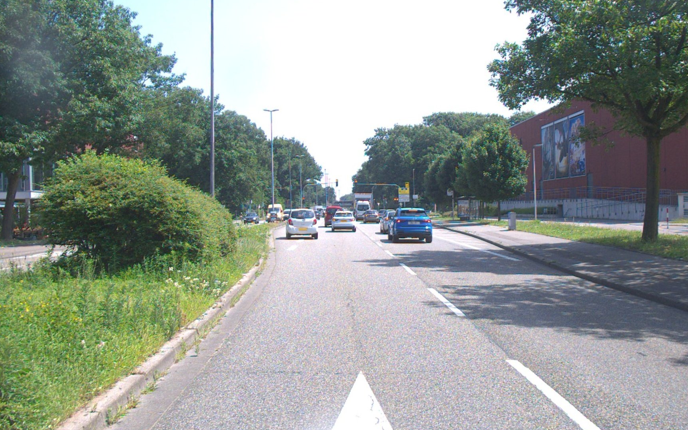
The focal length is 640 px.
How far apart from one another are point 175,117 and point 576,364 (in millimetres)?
49232

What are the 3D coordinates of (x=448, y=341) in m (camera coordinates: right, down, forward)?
(1.21, 1.39, 7.39)

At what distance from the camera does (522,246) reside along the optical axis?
24.7m

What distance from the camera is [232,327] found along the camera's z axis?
825cm

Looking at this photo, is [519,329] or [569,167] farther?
[569,167]

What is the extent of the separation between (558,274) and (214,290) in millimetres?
9260

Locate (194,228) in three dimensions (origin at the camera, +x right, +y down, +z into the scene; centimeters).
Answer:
(-259, 22, 1119)

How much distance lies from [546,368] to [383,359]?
5.30ft

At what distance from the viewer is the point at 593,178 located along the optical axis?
63254mm

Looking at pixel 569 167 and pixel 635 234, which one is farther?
pixel 569 167

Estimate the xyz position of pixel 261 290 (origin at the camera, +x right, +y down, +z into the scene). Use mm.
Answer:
(-1528, 1334, 11932)

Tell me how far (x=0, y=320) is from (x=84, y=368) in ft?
2.33

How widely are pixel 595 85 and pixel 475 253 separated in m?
7.05

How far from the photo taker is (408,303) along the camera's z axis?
10.4 metres

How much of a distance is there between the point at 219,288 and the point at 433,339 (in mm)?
3821

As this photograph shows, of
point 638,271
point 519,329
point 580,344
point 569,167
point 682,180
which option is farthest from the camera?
point 569,167

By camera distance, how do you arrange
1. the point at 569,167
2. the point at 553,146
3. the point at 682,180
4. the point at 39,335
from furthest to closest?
the point at 553,146
the point at 569,167
the point at 682,180
the point at 39,335

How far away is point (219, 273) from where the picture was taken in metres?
10.1

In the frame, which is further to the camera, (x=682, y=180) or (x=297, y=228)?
(x=682, y=180)

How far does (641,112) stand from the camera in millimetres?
20563

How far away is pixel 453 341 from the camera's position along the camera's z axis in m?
7.45

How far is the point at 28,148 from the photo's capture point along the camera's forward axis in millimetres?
32462

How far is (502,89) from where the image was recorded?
23.2 meters
